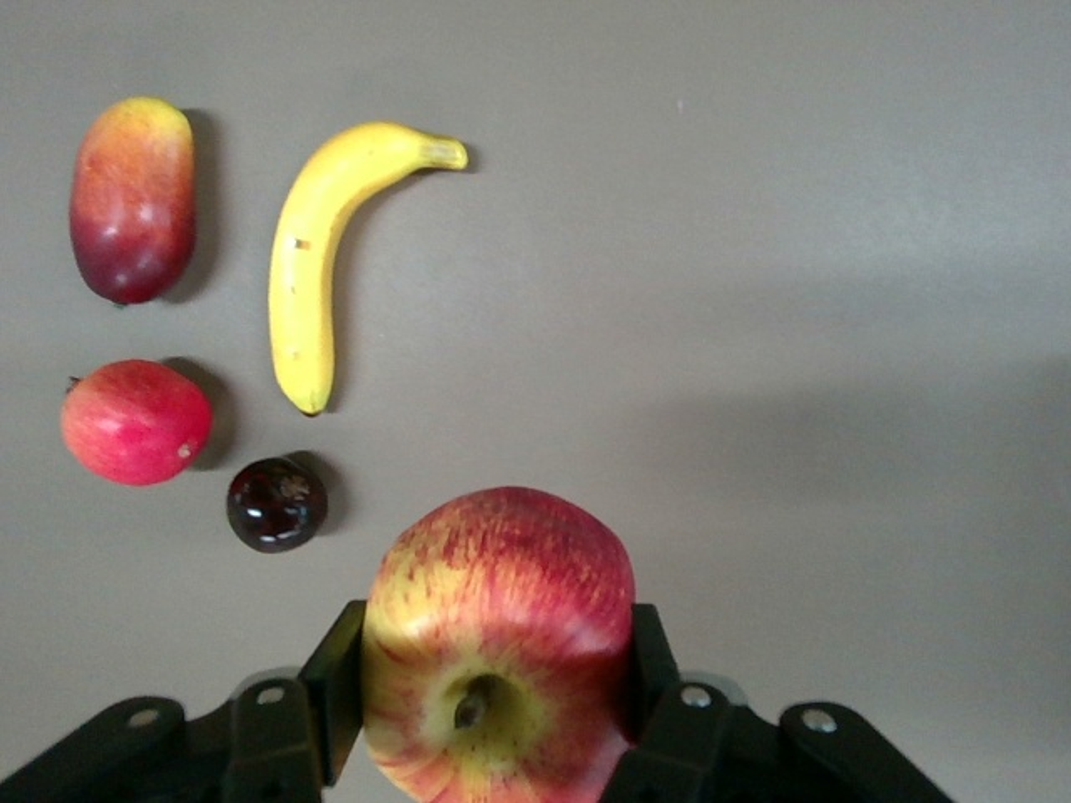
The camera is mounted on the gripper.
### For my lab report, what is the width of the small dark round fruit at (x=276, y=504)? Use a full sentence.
For the small dark round fruit at (x=276, y=504), the width is 0.059 m.

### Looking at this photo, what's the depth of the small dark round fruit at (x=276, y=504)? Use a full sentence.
The distance between the lens and the small dark round fruit at (x=276, y=504) is 0.396 m.

